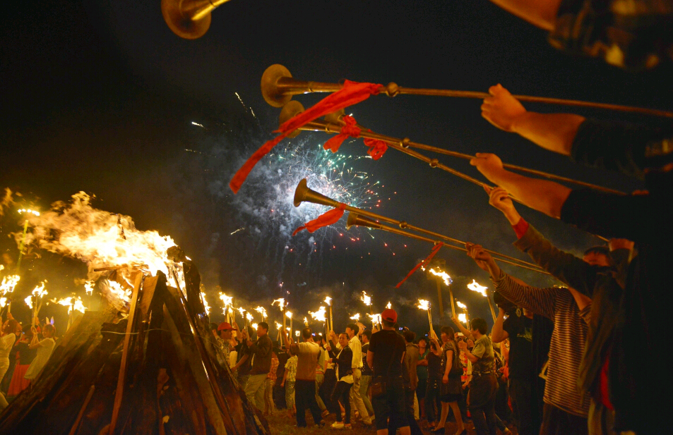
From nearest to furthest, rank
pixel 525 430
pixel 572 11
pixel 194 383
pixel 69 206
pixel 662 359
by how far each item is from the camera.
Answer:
pixel 572 11 → pixel 662 359 → pixel 525 430 → pixel 194 383 → pixel 69 206

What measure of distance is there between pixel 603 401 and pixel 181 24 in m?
4.18

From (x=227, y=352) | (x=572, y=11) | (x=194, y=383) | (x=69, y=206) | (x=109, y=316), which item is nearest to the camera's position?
(x=572, y=11)

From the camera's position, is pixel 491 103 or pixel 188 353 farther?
pixel 188 353

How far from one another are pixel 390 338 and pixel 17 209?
58.5 feet

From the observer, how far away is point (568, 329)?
3100mm

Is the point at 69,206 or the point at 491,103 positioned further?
the point at 69,206

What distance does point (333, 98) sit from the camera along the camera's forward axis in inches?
121

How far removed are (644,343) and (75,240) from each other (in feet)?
28.3

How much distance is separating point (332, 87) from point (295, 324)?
2505 inches

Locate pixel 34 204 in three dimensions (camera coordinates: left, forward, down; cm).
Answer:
(1379, 1508, -58)

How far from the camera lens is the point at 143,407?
4.54 m

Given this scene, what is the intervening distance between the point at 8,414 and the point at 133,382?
1.81 metres

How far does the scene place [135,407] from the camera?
14.8 ft

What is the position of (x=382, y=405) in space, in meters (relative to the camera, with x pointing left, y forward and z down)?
(-0.78, 5.60, 3.20)

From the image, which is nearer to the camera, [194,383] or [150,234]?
[194,383]

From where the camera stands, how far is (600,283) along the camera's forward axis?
82.1 inches

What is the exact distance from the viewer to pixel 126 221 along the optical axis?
730 centimetres

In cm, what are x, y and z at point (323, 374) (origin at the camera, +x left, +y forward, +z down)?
(48, 1194, 569)

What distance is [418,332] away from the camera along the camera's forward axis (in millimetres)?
46031

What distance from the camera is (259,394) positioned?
8.74 metres

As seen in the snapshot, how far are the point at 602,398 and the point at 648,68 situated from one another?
1.84 metres

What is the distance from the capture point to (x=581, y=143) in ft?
4.93
